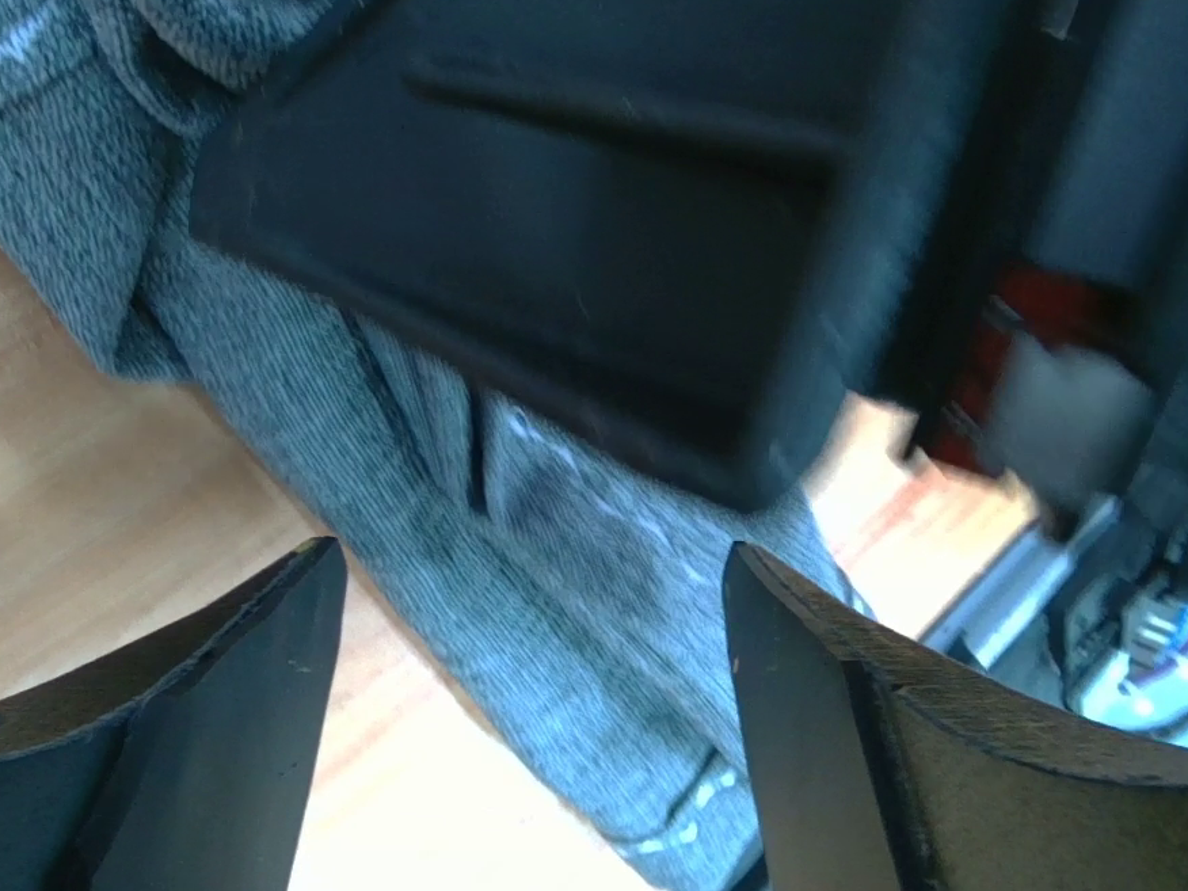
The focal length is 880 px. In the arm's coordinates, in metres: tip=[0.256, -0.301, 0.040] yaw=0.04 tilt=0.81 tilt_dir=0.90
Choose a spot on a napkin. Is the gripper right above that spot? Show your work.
Napkin: at (555, 652)
Where the gripper would land: (475, 534)
Gap right in the picture ≈ 0.020 m
Gap up in the picture ≈ -0.032 m
Picture right, in the arm's axes = (cos(yaw), sin(yaw)) = (cos(0.04), sin(0.04)) = (0.999, 0.040)
Picture up, in the arm's axes = (-sin(yaw), cos(yaw)) = (-0.040, 0.999)
Move = gap right × picture right + gap up × picture up = 0.020 × (0.999, 0.040) + (-0.032) × (-0.040, 0.999) = (0.021, -0.031) m
Goal = tip + move = (0.256, -0.301) + (0.021, -0.031) = (0.277, -0.332) m
Distance to move = √(0.021² + (-0.031)²) = 0.037 m
Lined up (within 0.02 m)? 0.037 ≥ 0.02, so no
